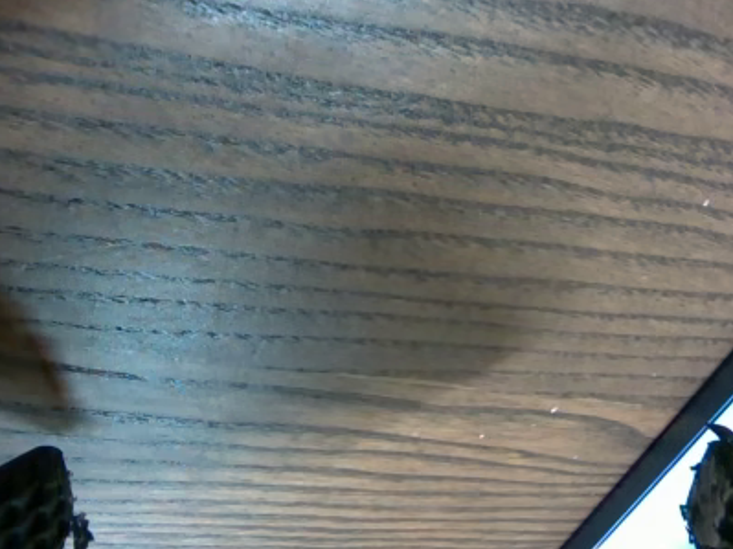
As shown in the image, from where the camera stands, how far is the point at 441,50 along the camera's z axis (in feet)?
0.282

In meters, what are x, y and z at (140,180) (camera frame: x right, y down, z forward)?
(-0.031, -0.013, 0.083)

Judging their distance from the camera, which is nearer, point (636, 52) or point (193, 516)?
point (636, 52)

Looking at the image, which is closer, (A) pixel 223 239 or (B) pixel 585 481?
(A) pixel 223 239

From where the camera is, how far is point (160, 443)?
0.111 m

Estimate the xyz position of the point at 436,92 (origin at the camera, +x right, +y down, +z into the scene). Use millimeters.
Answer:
(10, -27, 89)

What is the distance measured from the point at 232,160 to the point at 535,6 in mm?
49

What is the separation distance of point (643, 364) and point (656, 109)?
69 mm

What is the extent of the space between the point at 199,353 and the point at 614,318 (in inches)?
3.54

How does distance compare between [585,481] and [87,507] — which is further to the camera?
[585,481]

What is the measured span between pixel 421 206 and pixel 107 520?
66mm

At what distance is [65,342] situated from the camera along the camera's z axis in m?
0.093

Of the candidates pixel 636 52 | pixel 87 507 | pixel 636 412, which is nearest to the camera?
pixel 87 507

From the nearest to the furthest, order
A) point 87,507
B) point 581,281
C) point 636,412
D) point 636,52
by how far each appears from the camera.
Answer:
point 87,507
point 636,52
point 581,281
point 636,412

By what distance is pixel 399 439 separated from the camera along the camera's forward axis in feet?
0.437

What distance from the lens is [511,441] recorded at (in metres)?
0.148

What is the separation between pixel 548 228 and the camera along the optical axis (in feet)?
0.367

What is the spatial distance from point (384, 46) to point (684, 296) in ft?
0.316

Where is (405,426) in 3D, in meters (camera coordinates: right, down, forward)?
(0.008, 0.033, 0.131)

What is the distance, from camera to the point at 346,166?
0.092m

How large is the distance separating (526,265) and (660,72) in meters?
0.040

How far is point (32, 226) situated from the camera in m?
0.081

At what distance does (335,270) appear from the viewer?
0.102 metres
